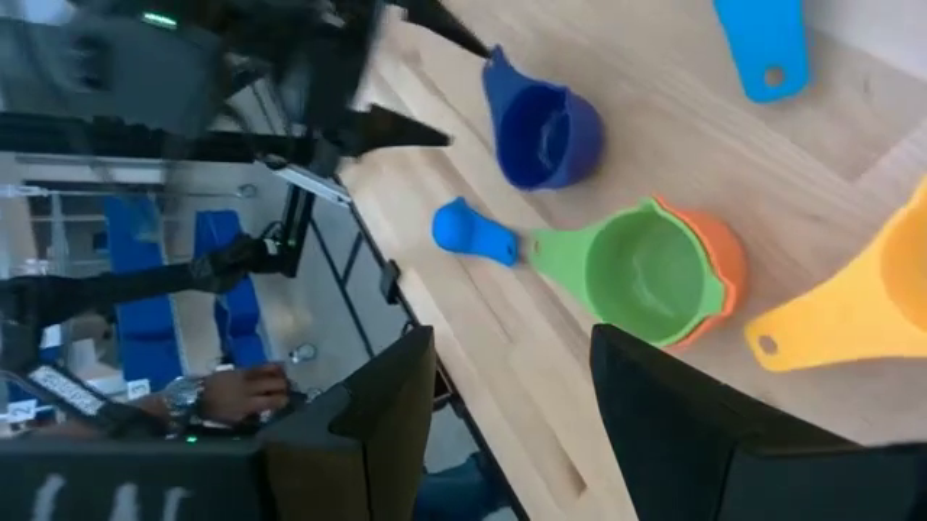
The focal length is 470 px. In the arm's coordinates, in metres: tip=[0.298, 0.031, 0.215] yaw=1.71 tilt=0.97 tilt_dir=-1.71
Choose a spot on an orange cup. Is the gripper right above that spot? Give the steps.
Orange cup: at (716, 236)
Where the gripper would land: (838, 266)
Error right in the picture ≈ -0.046 m
Error up in the picture ≈ 0.015 m
Picture right, in the arm's axes = (cos(yaw), sin(yaw)) = (cos(1.71), sin(1.71)) = (-0.139, 0.990)
Picture up, in the arm's axes = (-sin(yaw), cos(yaw)) = (-0.990, -0.139)
Move = error right * picture right + error up * picture up = -0.046 * (-0.139, 0.990) + 0.015 * (-0.990, -0.139) = (-0.008, -0.048) m
New position = tip + move = (0.298, 0.031) + (-0.008, -0.048) = (0.290, -0.017) m
Length of the move = sqrt((-0.008)^2 + (-0.048)^2) = 0.049 m
Lined up (within 0.02 m)? 0.049 >= 0.02, so no
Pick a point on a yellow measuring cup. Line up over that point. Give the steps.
Yellow measuring cup: at (858, 319)
Where the gripper would land: (838, 266)
Error right in the picture ≈ 0.020 m
Error up in the picture ≈ -0.017 m
Picture right, in the arm's axes = (cos(yaw), sin(yaw)) = (cos(1.71), sin(1.71)) = (-0.139, 0.990)
Picture up, in the arm's axes = (-sin(yaw), cos(yaw)) = (-0.990, -0.139)
Move = error right * picture right + error up * picture up = 0.020 * (-0.139, 0.990) + (-0.017) * (-0.990, -0.139) = (0.014, 0.022) m
New position = tip + move = (0.298, 0.031) + (0.014, 0.022) = (0.312, 0.053) m
Length of the move = sqrt(0.014^2 + 0.022^2) = 0.026 m
Lined up already (within 0.02 m)? 0.026 >= 0.02, so no
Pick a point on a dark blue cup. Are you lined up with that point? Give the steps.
Dark blue cup: at (545, 120)
Where the gripper would land: (838, 266)
Error right in the picture ≈ -0.190 m
Error up in the picture ≈ 0.095 m
Picture right, in the arm's axes = (cos(yaw), sin(yaw)) = (cos(1.71), sin(1.71)) = (-0.139, 0.990)
Picture up, in the arm's axes = (-sin(yaw), cos(yaw)) = (-0.990, -0.139)
Move = error right * picture right + error up * picture up = -0.190 * (-0.139, 0.990) + 0.095 * (-0.990, -0.139) = (-0.068, -0.201) m
New position = tip + move = (0.298, 0.031) + (-0.068, -0.201) = (0.230, -0.170) m
Length of the move = sqrt((-0.068)^2 + (-0.201)^2) = 0.212 m
Lined up (within 0.02 m)? 0.212 >= 0.02, so no
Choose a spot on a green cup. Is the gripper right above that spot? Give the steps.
Green cup: at (629, 262)
Where the gripper would land: (838, 266)
Error right in the picture ≈ -0.104 m
Error up in the picture ≈ -0.007 m
Picture right, in the arm's axes = (cos(yaw), sin(yaw)) = (cos(1.71), sin(1.71)) = (-0.139, 0.990)
Picture up, in the arm's axes = (-sin(yaw), cos(yaw)) = (-0.990, -0.139)
Move = error right * picture right + error up * picture up = -0.104 * (-0.139, 0.990) + (-0.007) * (-0.990, -0.139) = (0.021, -0.102) m
New position = tip + move = (0.298, 0.031) + (0.021, -0.102) = (0.319, -0.071) m
Length of the move = sqrt(0.021^2 + (-0.102)^2) = 0.104 m
Lined up (within 0.02 m)? 0.104 >= 0.02, so no
